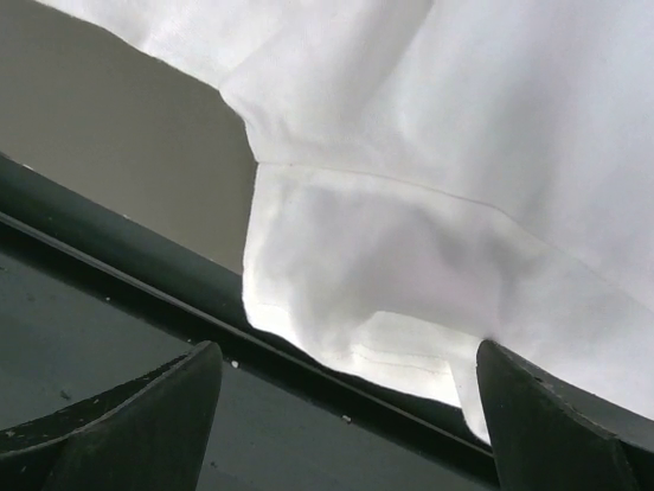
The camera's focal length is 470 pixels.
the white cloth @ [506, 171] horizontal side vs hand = right
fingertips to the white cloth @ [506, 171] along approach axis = 4cm
